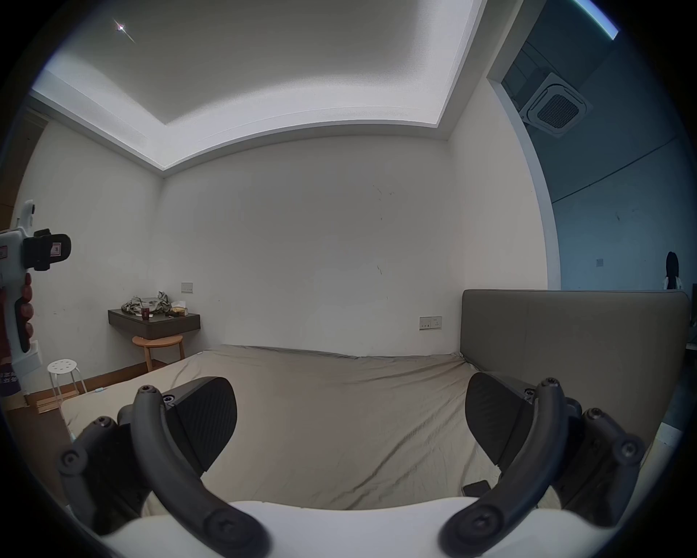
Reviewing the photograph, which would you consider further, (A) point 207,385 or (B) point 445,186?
(B) point 445,186

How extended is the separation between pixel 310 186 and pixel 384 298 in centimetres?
106.1

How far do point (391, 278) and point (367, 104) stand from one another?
1.650 meters

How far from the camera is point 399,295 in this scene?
1.464 m

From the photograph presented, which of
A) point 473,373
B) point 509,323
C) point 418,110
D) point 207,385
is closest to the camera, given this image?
point 207,385

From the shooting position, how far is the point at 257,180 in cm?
159.8

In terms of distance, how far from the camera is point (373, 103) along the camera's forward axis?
4.844 feet

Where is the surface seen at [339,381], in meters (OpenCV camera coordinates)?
(-0.045, 0.553, 1.030)

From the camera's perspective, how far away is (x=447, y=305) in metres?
1.430

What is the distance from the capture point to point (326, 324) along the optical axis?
1498 millimetres

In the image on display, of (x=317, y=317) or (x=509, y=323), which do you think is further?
(x=317, y=317)

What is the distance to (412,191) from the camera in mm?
1489

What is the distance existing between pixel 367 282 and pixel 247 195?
1283 mm

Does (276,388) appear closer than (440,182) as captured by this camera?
Yes

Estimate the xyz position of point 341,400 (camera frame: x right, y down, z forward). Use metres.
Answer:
(-0.026, 0.549, 0.835)

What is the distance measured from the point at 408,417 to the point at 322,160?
1842 millimetres

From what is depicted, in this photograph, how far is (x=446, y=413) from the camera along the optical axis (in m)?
0.665

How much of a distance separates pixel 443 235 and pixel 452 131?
97.4cm

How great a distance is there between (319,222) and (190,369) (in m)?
1.361

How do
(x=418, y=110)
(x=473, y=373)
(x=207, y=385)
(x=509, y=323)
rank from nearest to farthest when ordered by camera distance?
(x=207, y=385) → (x=509, y=323) → (x=473, y=373) → (x=418, y=110)

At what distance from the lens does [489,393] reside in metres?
0.067

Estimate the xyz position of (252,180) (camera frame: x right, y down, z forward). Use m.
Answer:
(-0.861, -0.891, 1.603)

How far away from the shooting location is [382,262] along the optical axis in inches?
58.45
